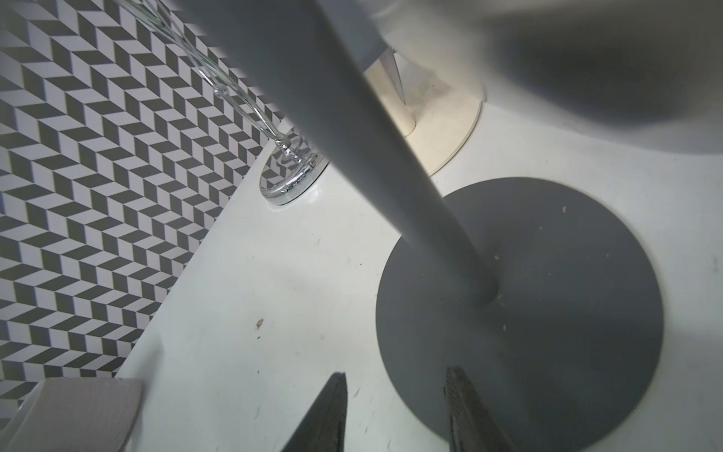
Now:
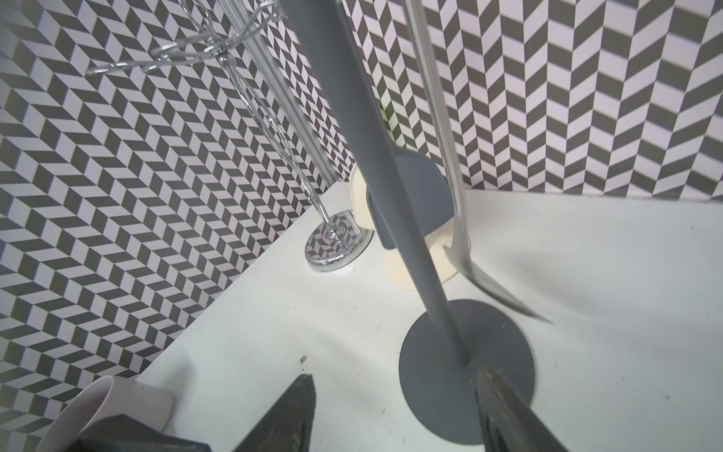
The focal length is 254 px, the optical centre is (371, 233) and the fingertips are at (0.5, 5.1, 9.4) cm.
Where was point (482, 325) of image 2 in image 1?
[520, 216]
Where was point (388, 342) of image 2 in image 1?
[361, 281]
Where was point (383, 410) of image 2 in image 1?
[357, 391]
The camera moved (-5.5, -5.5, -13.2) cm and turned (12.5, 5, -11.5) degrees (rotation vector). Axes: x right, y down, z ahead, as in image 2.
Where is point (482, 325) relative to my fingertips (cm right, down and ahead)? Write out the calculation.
Match in image 1: (520, 216)
Lens distortion: small, but non-square pixels can throw off triangulation
Depth ≈ 28.7 cm
Right of the camera ≈ 12.5 cm
Down from the camera ≈ 9.7 cm
From the fingertips = (right, down, depth) − fingertips = (12.5, 9.7, 28.7) − (0.5, 5.1, 9.4) = (12.0, 4.6, 19.3) cm
Would the fingertips close on that exact spot? no
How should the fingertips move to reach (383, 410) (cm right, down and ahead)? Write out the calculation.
Match in image 1: (357, 391)
Lens distortion: small
Without the rotation = (357, 391) rotated by (-12.5, -5, 11.5) degrees = (286, 475)
Parallax in x = 286 − 383 = -97 px
Pixels from centre = 286 − 371 = -85 px
Depth = (focal length × move right − pixels from centre × move ahead) / parallax = (254 × (-5.5) − (-85) × (-13.2)) / (-97) = (-1397 − 1122) / (-97) = -2519 / (-97) = 26.0 cm
Right of the camera ≈ 1.2 cm
Down from the camera ≈ 17.0 cm
From the fingertips = (right, down, depth) − fingertips = (1.2, 17.0, 26.0) − (0.5, 5.1, 9.4) = (0.7, 11.9, 16.6) cm
Would the fingertips close on that exact spot? no
